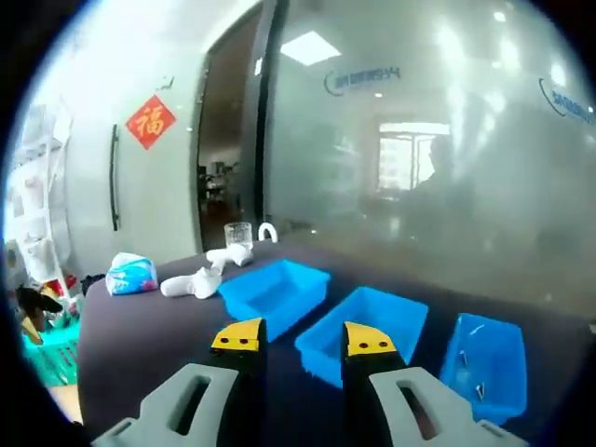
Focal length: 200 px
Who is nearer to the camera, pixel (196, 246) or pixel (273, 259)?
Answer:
pixel (273, 259)
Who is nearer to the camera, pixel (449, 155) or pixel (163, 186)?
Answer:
pixel (449, 155)
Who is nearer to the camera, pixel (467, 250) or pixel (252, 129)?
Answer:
pixel (467, 250)
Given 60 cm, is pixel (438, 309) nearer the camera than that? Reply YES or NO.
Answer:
YES
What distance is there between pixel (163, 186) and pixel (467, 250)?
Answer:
172.9 cm
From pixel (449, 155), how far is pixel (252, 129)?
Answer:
66.6 cm
